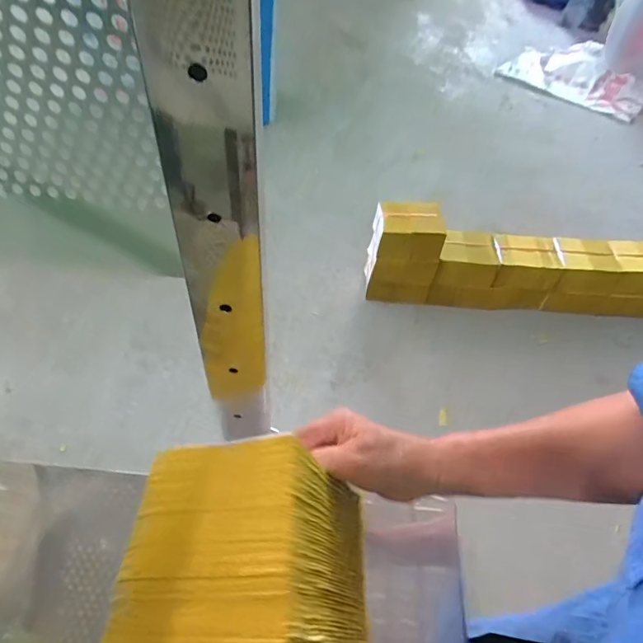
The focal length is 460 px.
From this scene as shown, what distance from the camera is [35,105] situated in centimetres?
42.7

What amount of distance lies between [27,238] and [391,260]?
1138 millimetres

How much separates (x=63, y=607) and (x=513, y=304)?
162.3cm

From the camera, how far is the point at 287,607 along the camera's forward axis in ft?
0.831

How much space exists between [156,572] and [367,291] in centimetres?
144.9

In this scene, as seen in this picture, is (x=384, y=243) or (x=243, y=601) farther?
(x=384, y=243)

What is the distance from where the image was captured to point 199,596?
270 millimetres

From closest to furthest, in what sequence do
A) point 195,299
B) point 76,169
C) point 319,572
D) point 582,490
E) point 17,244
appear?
point 195,299 < point 319,572 < point 582,490 < point 76,169 < point 17,244

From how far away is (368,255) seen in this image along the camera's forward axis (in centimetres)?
171.7

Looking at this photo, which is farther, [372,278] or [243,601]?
[372,278]

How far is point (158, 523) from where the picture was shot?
1.016 ft

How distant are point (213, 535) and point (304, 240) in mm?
1507

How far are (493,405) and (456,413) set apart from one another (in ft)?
0.474

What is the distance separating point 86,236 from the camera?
54.4 cm

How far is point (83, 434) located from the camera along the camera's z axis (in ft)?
4.293

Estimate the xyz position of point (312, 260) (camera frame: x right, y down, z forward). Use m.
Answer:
(-0.035, -0.227, 1.698)

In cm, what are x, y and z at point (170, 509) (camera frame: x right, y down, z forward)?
(-10.3, 12.8, 31.2)

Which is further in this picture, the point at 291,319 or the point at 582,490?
the point at 291,319

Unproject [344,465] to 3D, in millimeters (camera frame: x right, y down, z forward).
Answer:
(18, 111, 353)

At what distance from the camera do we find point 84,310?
4.739 feet

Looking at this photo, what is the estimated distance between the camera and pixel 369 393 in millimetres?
1495

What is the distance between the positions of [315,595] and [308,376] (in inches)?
45.03

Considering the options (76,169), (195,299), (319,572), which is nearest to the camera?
(195,299)
